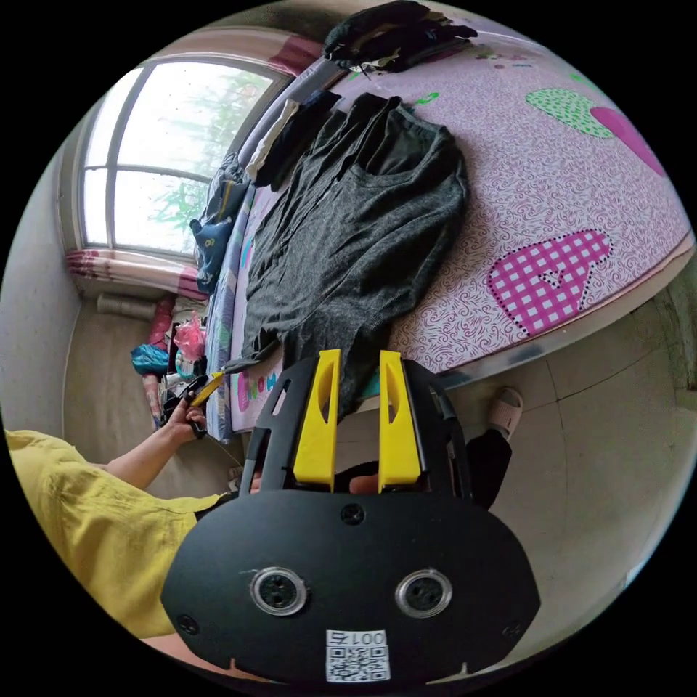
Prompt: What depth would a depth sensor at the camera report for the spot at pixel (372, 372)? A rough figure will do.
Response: 0.19 meters

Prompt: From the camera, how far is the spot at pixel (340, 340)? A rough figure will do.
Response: 0.20 meters

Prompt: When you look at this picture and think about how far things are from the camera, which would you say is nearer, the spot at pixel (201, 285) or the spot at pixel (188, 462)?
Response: The spot at pixel (201, 285)

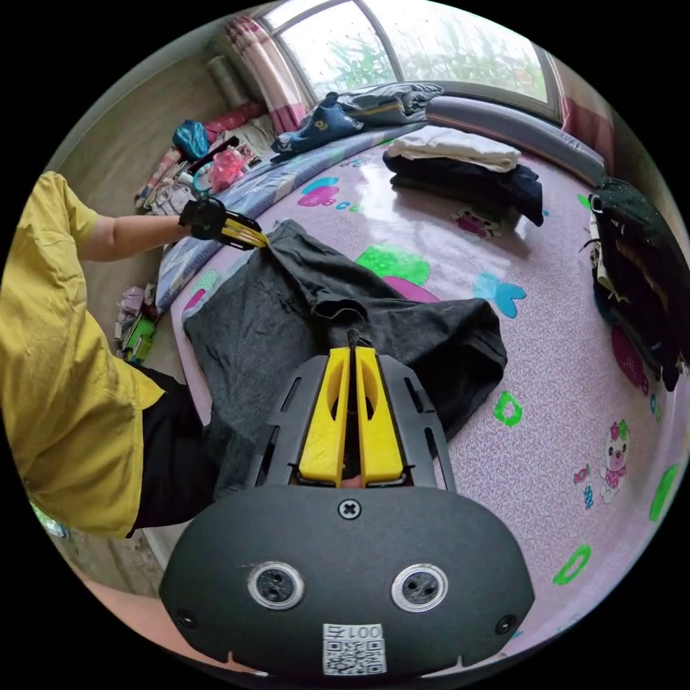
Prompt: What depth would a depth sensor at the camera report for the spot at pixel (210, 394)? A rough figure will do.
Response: 0.34 meters

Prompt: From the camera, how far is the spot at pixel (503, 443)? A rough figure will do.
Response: 0.18 meters

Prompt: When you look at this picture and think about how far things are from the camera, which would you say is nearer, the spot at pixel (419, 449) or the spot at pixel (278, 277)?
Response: The spot at pixel (419, 449)

